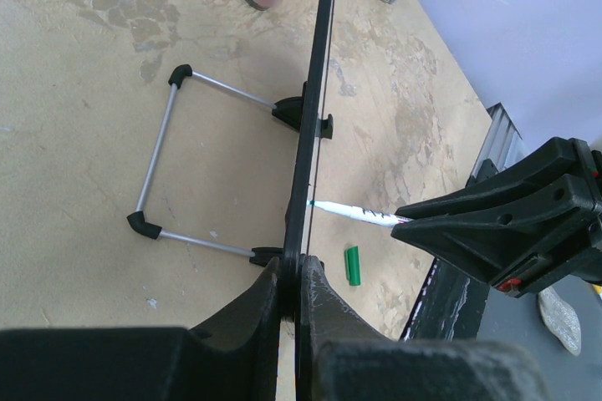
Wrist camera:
- The green cap at (353, 251), left or right of the fingertips, and how much? Answer in centimetres.
- right 4.8 cm
- To center the gripper on the white marker at (353, 212), go left or right?
- right
- Would the white marker at (353, 212) remain out ahead of the end effector after it moves 4 cm forward? Write 1 for yes and 0 for no.
- 1
